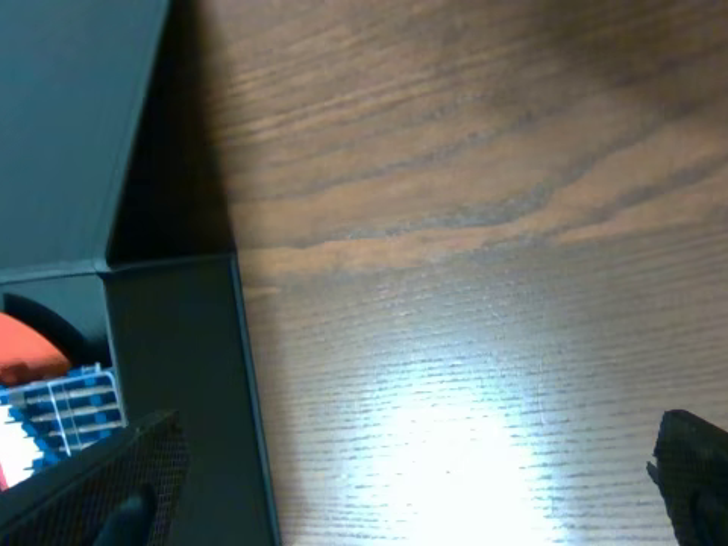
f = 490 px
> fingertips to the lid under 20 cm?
no
